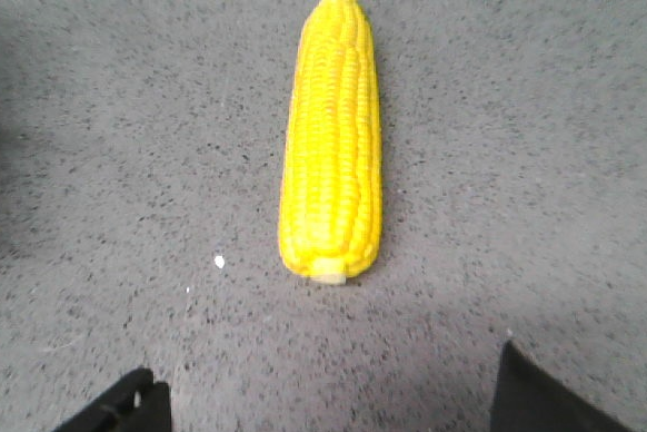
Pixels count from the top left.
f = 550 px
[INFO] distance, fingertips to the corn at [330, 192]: 14.8 cm
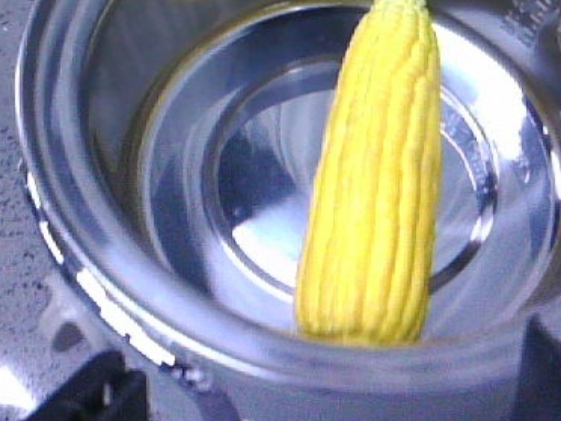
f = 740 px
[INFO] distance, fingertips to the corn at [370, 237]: 14.9 cm
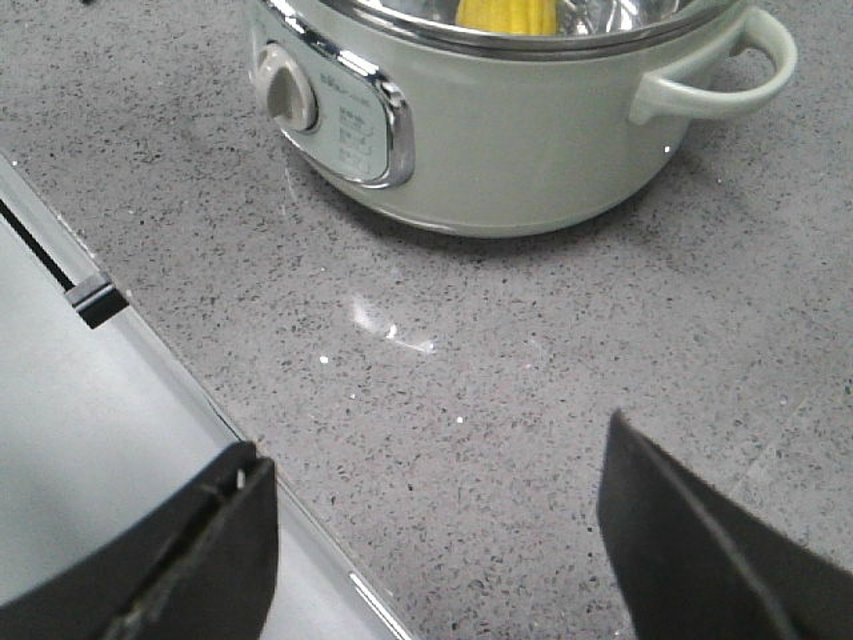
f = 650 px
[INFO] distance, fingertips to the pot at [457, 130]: 18.8 cm
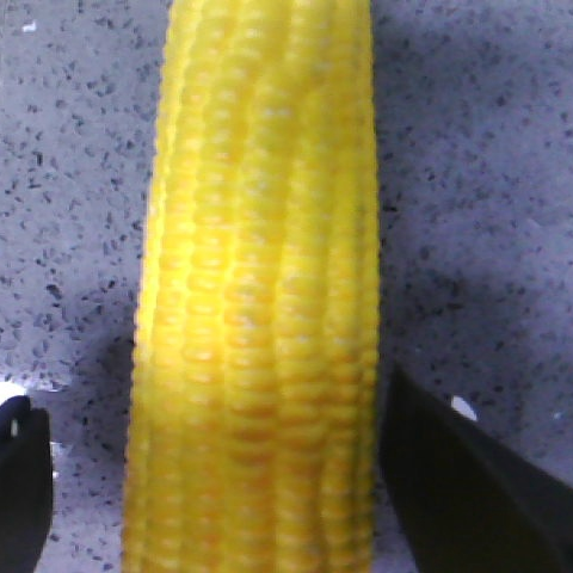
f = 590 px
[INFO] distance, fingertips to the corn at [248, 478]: 1.7 cm
